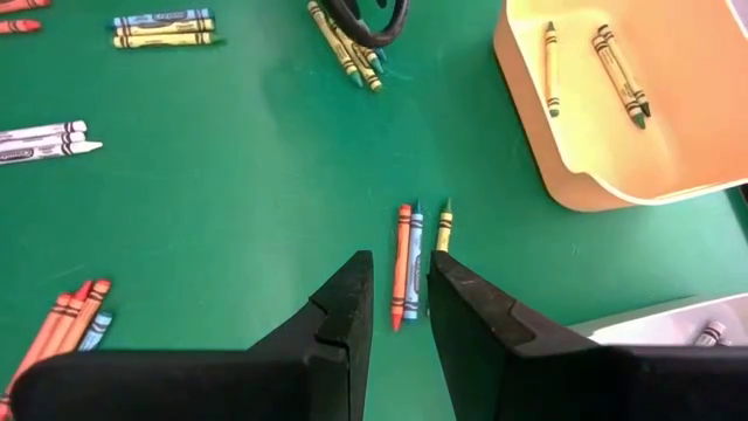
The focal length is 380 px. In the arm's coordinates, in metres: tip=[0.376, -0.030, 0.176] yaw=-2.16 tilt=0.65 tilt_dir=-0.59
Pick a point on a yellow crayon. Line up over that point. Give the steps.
Yellow crayon: pixel (443, 234)
Spot straight below the gripper: (384, 306)
Offset right in the image ≈ 0.045 m
Offset up in the image ≈ 0.052 m
Image right, in the arm's axes = (cos(yaw), sin(yaw)) = (cos(-2.16), sin(-2.16)) = (-0.556, -0.831)
Image up, in the arm's axes = (-sin(yaw), cos(yaw)) = (0.831, -0.556)
Move = offset right · image right + offset up · image up = 0.045 · (-0.556, -0.831) + 0.052 · (0.831, -0.556) = (0.018, -0.066) m
Target = tip + move = (0.376, -0.030) + (0.018, -0.066) = (0.394, -0.096) m
Distance to move = √(0.018² + (-0.066)²) = 0.068 m
Lined up before the move (within 0.02 m)? 0.068 ≥ 0.02, so no
